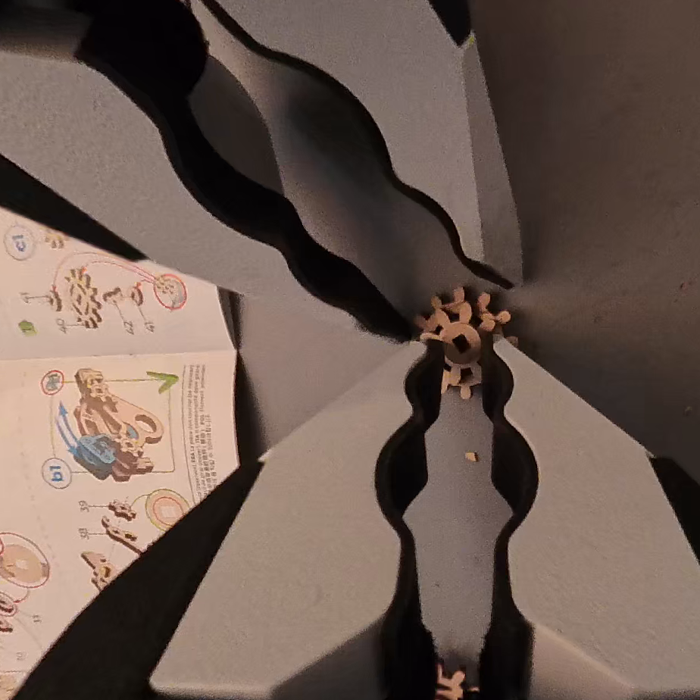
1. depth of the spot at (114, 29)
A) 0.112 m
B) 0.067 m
A
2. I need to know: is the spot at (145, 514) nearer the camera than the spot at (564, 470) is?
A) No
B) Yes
A
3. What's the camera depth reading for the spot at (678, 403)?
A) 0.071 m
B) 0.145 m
B
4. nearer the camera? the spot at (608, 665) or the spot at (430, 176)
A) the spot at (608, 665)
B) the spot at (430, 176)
A
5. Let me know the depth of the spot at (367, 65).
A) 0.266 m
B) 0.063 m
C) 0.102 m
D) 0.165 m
C
